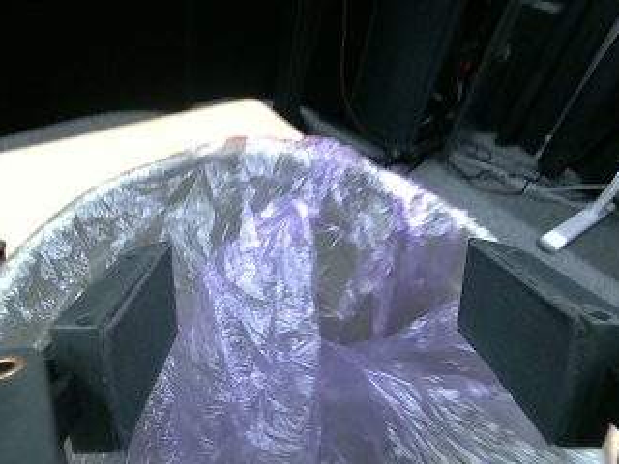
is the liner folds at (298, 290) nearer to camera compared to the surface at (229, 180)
yes
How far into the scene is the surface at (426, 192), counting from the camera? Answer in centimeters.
about 22.5 centimetres
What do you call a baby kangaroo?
A joey
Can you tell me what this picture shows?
A gripper with two dark jaws is held over a bin lined with a thin, translucent purple plastic bag, with cables and dark curtain-like shapes in the background.
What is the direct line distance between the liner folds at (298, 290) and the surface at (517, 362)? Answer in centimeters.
about 9.9 centimetres
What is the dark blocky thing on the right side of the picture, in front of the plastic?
It is one of the gripper's jaws.
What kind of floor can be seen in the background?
The floor looks like grey carpet.
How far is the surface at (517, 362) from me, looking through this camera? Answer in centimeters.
about 8.6 centimetres
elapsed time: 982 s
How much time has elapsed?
982 seconds have elapsed.
